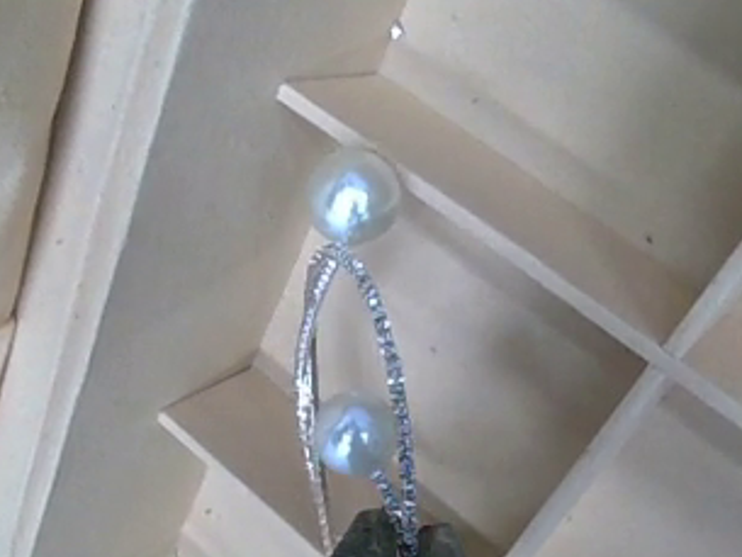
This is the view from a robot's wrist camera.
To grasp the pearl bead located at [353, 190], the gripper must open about 1.5 cm.
